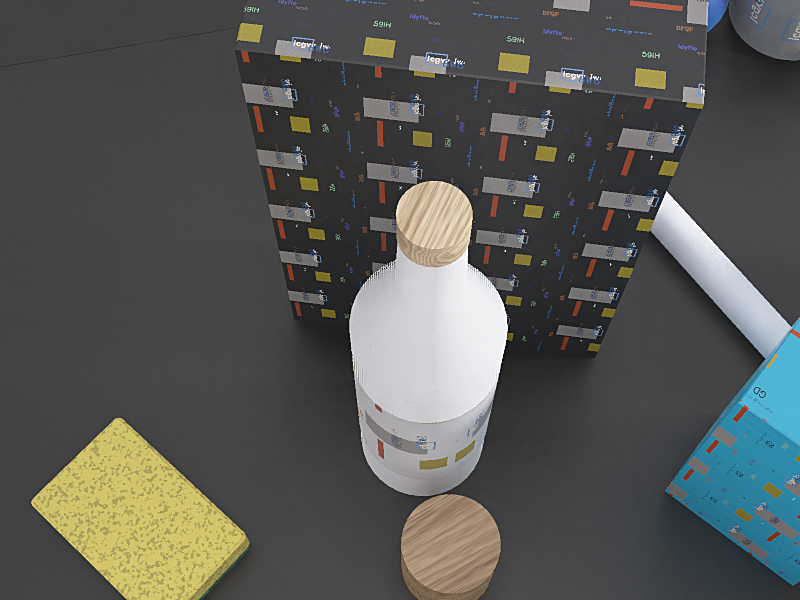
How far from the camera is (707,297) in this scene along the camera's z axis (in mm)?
777

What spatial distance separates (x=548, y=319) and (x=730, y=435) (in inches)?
5.81

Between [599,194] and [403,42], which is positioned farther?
[599,194]

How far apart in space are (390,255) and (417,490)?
0.492ft

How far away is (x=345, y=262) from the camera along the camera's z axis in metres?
0.678

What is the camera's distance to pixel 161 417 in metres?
0.745

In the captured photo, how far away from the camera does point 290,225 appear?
0.643 metres

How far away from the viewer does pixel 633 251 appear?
0.615 metres

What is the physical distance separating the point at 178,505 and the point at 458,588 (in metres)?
0.173

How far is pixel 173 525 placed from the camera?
0.690 metres

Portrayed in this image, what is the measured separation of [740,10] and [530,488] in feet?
1.229

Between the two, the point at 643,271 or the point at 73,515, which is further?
the point at 643,271

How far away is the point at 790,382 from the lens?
571mm

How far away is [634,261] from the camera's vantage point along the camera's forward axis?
626 millimetres

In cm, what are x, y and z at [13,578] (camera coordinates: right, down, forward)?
(-23.0, 16.6, 70.6)

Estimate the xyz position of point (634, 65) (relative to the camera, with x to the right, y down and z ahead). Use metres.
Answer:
(0.097, -0.097, 0.492)

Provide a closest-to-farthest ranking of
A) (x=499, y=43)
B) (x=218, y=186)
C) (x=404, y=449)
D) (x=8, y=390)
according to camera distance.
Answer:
(x=499, y=43)
(x=404, y=449)
(x=8, y=390)
(x=218, y=186)
